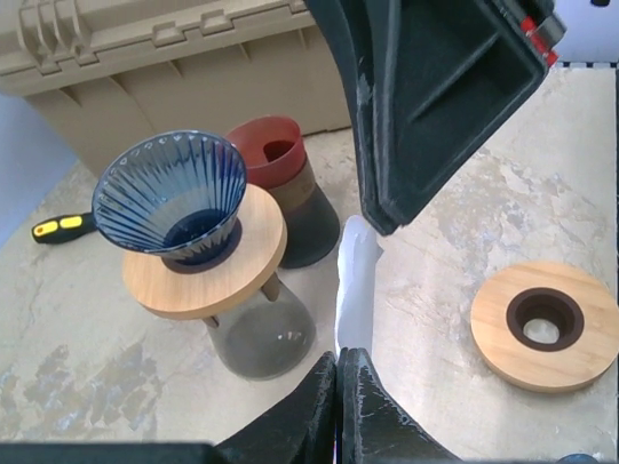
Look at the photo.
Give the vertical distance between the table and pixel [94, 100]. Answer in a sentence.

It's 12.9 cm up.

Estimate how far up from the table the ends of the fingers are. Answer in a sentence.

I'd estimate 25.1 cm.

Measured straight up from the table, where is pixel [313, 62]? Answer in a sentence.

Its height is 10.9 cm.

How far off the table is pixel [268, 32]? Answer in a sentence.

Its height is 15.8 cm.

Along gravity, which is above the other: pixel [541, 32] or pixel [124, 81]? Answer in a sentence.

Pixel [541, 32] is higher.

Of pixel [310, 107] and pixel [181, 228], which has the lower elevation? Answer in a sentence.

Pixel [310, 107] is lower.

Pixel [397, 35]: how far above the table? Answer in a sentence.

Its height is 30.2 cm.

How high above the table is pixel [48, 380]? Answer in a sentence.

It's 0.0 cm up.

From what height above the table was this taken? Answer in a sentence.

It's 38.1 cm up.

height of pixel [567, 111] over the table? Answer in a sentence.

It's 0.0 cm up.

